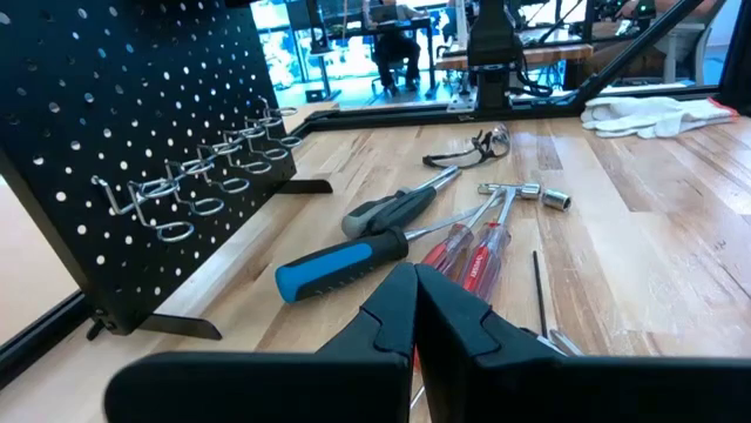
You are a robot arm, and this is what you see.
Suppose the image is cut down the middle and the two halves trade places. Would the part of the peg board @ column 136, row 75 then sit in the right-hand half?
A. yes
B. no
A.
Would at least one of these be false in the camera view: 'the handle @ column 330, row 268 is right of the gripper', 'the gripper is left of the handle @ column 330, row 268'?
A. no
B. yes
B.
From the camera's view, to which side is the handle @ column 330, row 268 displaced from the gripper, right or left?
A. left
B. right
A.
